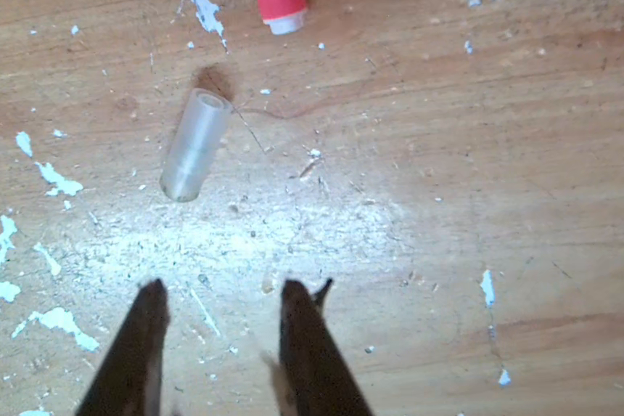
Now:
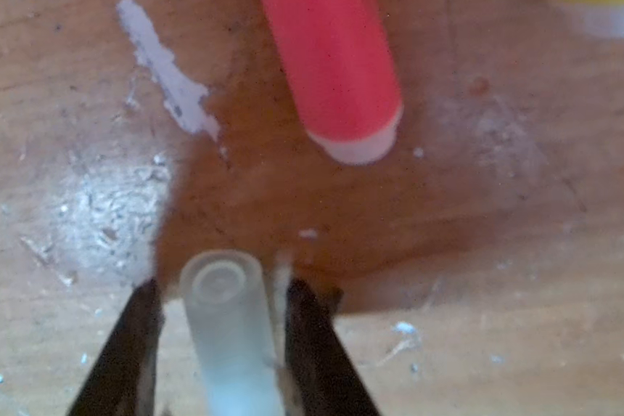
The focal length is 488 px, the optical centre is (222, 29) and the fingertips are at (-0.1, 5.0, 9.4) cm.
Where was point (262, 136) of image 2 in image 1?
[243, 33]
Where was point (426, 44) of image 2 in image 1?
out of view
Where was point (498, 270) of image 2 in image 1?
[362, 117]
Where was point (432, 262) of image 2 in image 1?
[328, 111]
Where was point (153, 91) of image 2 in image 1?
[191, 7]
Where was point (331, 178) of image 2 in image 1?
[277, 58]
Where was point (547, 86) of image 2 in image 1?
[380, 12]
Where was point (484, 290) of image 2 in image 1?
[356, 129]
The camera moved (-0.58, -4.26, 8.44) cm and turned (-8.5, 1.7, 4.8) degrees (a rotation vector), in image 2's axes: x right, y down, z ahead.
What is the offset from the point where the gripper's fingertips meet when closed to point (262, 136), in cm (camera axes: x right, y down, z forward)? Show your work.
Same point in image 1: (243, 33)
Lens distortion: small
With the camera's turn undone = (243, 33) rotated by (8.5, -1.7, -4.8) degrees = (226, -41)
Shift in y = -41 - 136 = -177 px
Pixels from centre = -41 - 29 = -70 px
Depth = (focal length * move down - pixels from centre * move ahead) / shift = (488 * (-4.26) - (-70) * 8.44) / (-177) = (-2078.88 - (-590.8)) / (-177) = -1488.08 / (-177) = 8.4 cm
Right of the camera = (x - centre x) * depth / focal length = (262 - 222) * 8.4 / 488 = 0.7 cm
Down from the camera = (y - centre y) * depth / focal length = (136 - 29) * 8.4 / 488 = 1.8 cm
Offset = (right, down, depth) - fingertips = (0.7, 1.8, 8.4) - (-0.1, 5.0, 9.4) = (0.8, -3.2, -1.0) cm
Between the fingers? no
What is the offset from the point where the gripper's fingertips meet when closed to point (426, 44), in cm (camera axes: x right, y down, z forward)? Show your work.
Same point in image 1: out of view, so can't triangulate
Depth by eye ~ 7.9 cm
Right of the camera = (x - centre x) * depth / focal length = (426 - 222) * 7.9 / 488 = 3.3 cm
Down from the camera = (y - centre y) * depth / focal length = (44 - 29) * 7.9 / 488 = 0.2 cm
Offset = (right, down, depth) - fingertips = (3.3, 0.2, 7.9) - (-0.1, 5.0, 9.4) = (3.4, -4.8, -1.5) cm
Between the fingers? no
